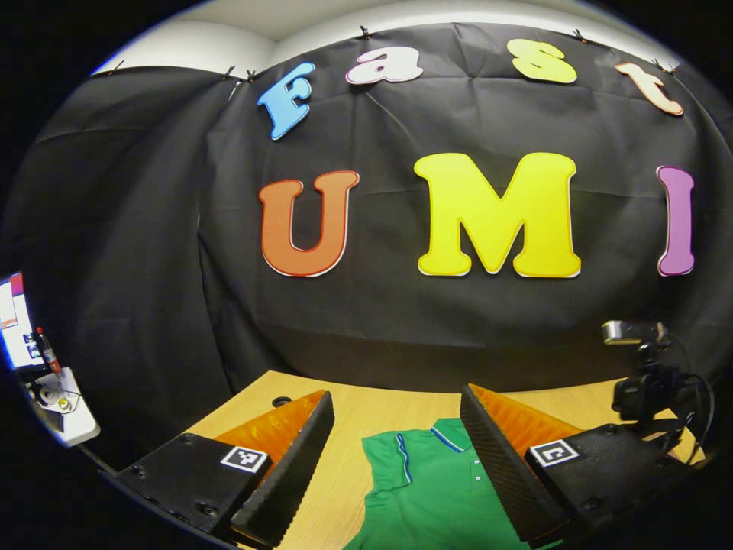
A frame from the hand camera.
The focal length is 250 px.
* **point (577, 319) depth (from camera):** 39 cm
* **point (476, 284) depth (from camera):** 46 cm
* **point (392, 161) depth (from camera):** 44 cm
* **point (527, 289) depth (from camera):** 42 cm
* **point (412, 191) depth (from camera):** 45 cm
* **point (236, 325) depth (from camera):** 68 cm
